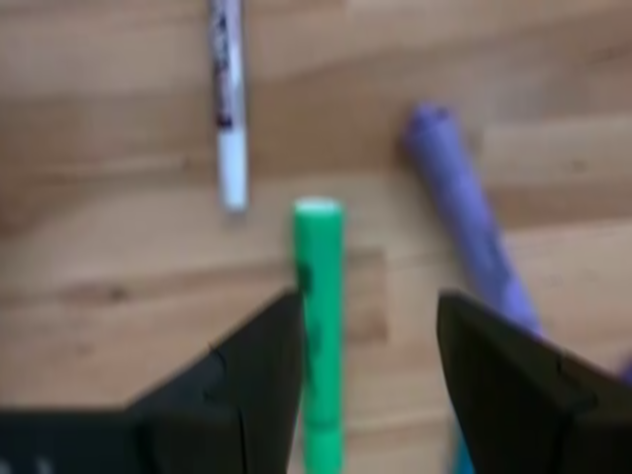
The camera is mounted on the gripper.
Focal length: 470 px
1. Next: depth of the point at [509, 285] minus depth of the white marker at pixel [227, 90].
~0.025m
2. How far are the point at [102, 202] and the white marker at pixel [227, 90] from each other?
~0.065m
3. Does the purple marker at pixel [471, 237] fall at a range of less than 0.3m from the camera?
Yes
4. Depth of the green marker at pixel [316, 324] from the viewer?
~0.183m
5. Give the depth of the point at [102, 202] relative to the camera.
~0.178m
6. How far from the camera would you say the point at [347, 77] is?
~0.167m
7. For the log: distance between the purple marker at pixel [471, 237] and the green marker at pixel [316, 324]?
~0.068m
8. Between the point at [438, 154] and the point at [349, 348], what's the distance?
~0.091m
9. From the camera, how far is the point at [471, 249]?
~0.178m
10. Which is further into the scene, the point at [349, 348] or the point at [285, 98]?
The point at [349, 348]
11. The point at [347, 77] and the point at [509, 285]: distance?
~0.101m
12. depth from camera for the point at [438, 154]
~0.166m
